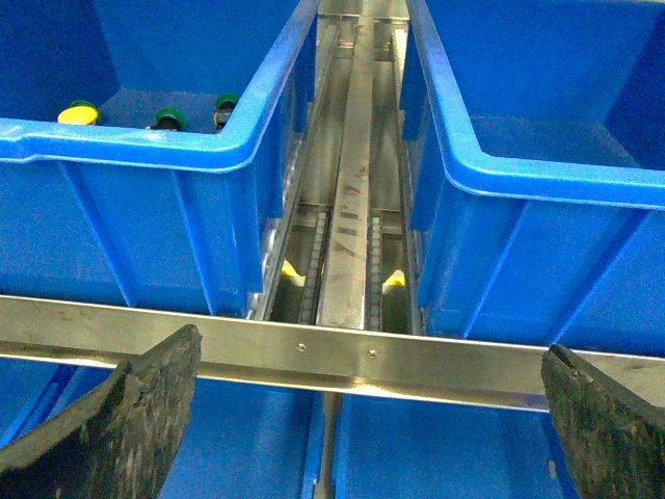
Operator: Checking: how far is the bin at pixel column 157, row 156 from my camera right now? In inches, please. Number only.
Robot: 8.3
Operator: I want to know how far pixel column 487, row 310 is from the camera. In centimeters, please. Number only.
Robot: 29.5
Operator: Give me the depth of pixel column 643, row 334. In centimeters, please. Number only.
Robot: 29.6
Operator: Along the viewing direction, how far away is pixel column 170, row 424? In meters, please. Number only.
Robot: 0.085
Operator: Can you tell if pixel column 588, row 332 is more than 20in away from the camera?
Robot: no
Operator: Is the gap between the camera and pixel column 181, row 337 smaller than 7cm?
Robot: no
